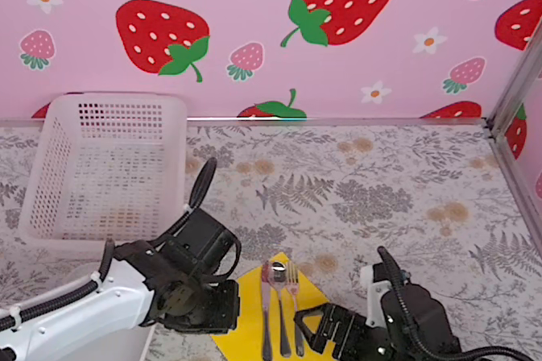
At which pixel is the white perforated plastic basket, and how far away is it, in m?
(105, 164), 1.170 m
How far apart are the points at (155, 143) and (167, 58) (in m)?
0.172
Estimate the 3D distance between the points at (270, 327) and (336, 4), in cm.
58.7
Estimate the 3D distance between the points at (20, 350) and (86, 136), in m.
0.760
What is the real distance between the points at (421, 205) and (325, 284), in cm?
27.1
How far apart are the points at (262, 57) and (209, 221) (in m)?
0.570
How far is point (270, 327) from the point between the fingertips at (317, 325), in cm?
10.7
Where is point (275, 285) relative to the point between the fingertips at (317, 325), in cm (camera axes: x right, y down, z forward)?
-4.4, -3.7, 12.0
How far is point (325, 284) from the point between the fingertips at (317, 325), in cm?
14.9
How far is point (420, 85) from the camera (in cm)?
122.5
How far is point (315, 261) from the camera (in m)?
1.031
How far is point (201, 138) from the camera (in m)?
1.226
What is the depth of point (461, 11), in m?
1.083
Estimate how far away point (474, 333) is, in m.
0.941
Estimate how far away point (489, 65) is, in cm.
117.4
